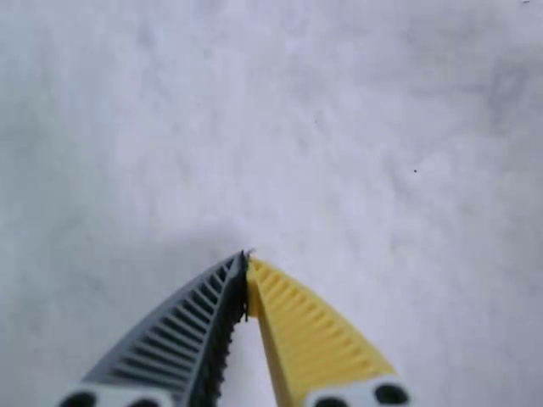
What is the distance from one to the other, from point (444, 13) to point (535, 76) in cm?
4.3

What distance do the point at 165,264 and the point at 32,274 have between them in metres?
0.052

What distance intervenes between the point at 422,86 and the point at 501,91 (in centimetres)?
2.9

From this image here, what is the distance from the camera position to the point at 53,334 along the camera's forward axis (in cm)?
14.4

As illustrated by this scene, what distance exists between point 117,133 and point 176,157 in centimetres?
2.6

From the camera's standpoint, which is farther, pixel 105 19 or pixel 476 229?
pixel 105 19

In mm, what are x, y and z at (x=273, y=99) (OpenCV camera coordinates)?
(1, -41, 152)

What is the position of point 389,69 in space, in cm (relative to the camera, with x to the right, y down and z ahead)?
(4.6, -5.3, 15.0)

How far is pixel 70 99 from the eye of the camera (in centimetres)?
15.7

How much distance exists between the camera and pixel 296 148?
149mm

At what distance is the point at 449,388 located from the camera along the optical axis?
13.3 centimetres

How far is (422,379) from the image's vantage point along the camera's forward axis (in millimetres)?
134

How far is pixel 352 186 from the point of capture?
14.5 cm

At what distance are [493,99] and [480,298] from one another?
74 millimetres

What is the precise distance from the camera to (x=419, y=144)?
14.6 centimetres

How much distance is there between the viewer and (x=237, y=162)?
14.9 cm

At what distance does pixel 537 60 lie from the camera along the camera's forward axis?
14.7 cm

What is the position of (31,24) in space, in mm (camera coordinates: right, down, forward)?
(-102, -77, 163)

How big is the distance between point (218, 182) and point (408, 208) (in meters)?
0.073

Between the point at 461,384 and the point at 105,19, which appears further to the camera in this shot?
the point at 105,19
